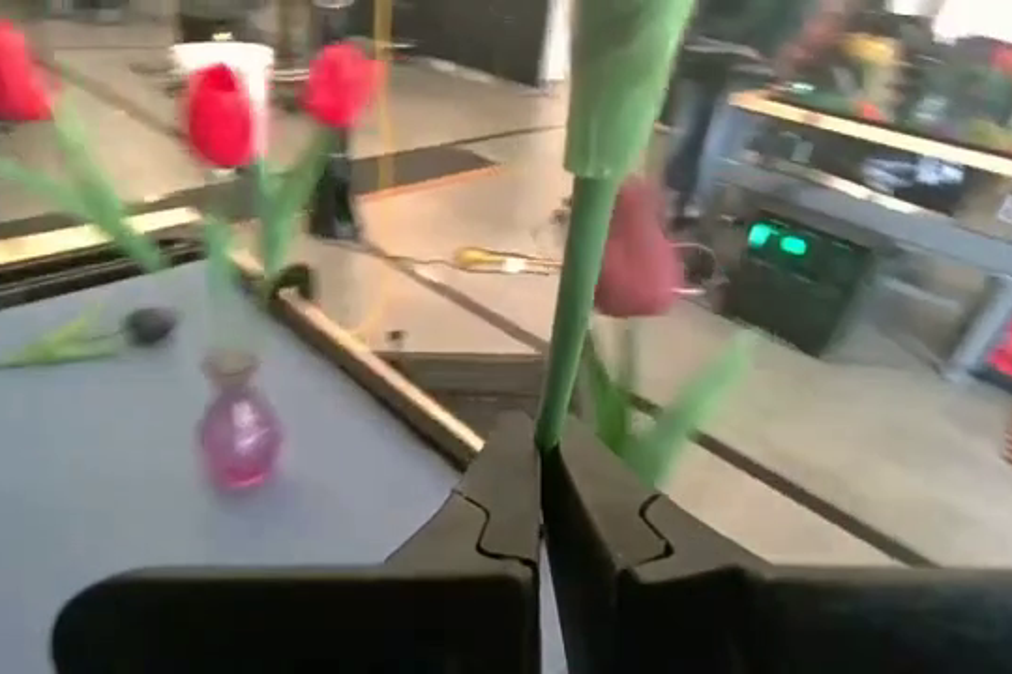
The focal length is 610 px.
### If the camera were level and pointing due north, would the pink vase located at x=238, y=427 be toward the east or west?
West.

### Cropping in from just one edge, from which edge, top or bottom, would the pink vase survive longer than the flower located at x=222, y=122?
Top.

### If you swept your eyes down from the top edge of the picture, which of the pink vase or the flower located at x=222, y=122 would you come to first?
The flower.

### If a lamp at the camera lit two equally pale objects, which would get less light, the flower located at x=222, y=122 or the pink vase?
The pink vase.

